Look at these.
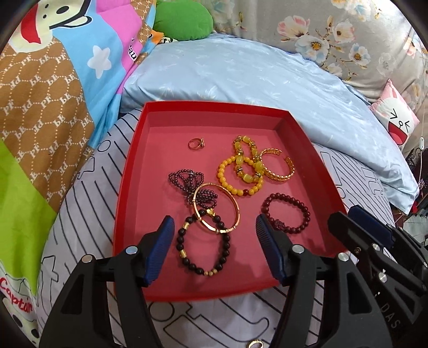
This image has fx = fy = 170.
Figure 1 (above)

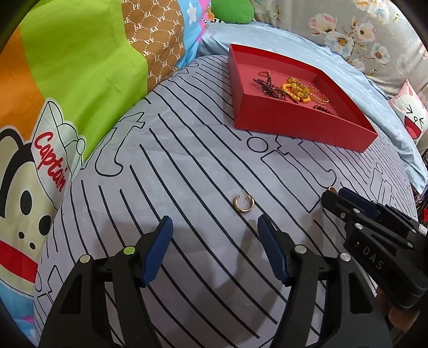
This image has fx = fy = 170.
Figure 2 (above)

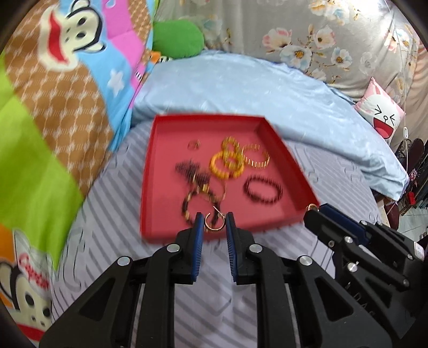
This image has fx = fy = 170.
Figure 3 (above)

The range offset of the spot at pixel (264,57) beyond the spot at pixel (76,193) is 65.2 cm.
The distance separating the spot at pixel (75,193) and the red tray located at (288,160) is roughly 36.9 cm.
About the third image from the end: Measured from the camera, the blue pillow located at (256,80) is 34.8 cm away.
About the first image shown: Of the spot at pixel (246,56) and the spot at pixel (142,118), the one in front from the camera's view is the spot at pixel (142,118).
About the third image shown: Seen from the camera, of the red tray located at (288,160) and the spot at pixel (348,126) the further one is the spot at pixel (348,126).
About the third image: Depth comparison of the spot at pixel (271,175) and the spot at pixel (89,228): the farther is the spot at pixel (271,175).
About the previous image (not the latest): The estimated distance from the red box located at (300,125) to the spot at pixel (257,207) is 11.3 cm.
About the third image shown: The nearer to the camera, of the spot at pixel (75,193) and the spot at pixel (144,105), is the spot at pixel (75,193).
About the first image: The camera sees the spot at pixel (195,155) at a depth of 22.7 cm.
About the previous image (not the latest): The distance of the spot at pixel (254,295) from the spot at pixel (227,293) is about 2.1 cm.
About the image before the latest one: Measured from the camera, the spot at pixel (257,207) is 13.8 cm away.
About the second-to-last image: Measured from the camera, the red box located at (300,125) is 17.1 cm away.
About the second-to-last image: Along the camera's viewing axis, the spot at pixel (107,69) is 14.7 cm out.
